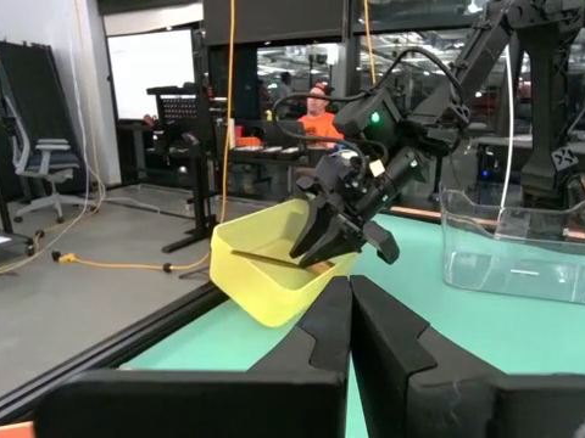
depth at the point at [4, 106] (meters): 2.651
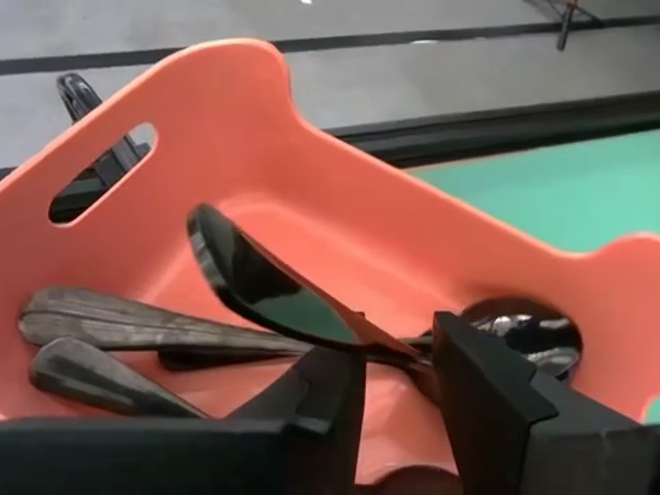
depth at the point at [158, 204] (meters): 0.187
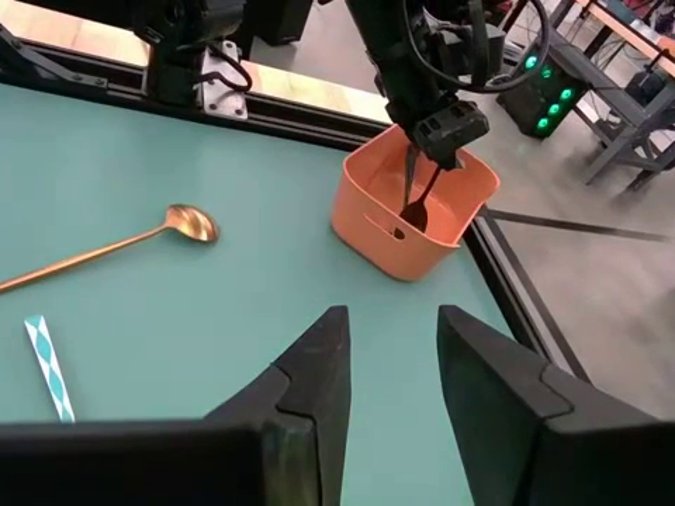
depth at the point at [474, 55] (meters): 0.385
